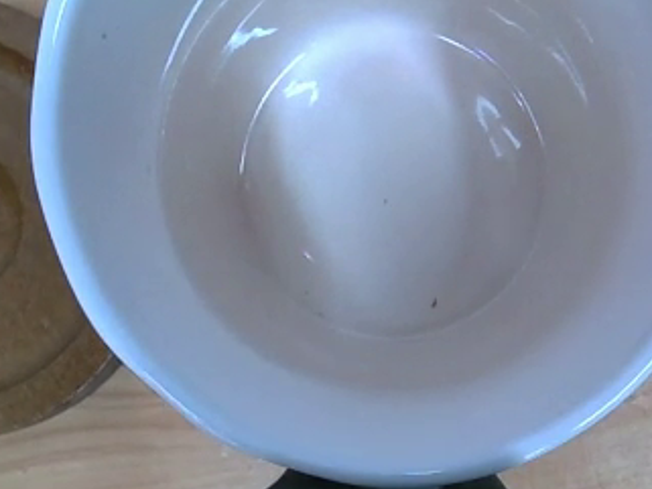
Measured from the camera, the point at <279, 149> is 136 millimetres away.
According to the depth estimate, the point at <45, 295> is 202 millimetres from the camera.
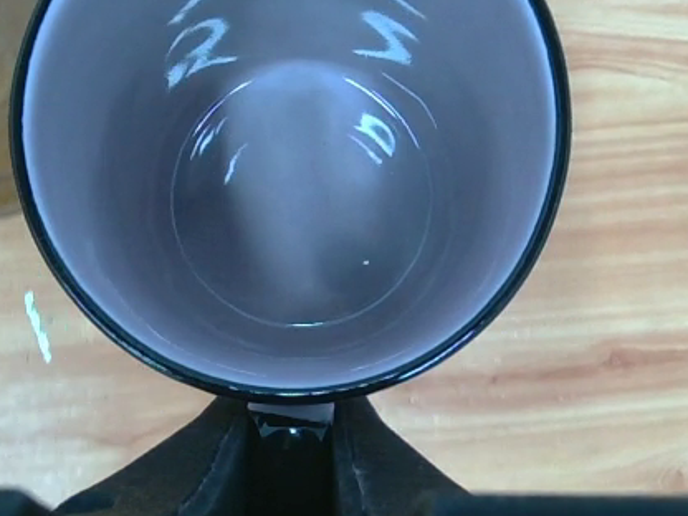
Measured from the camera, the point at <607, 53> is 280 millimetres away.
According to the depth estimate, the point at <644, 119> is 280 millimetres from the camera.
